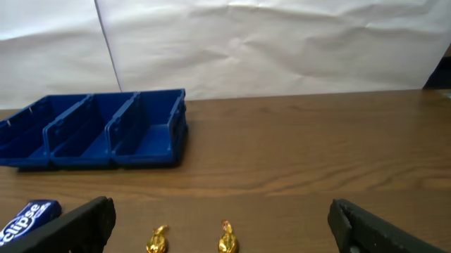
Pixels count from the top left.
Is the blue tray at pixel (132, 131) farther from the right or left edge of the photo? Right.
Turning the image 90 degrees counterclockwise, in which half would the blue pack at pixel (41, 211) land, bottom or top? Bottom.
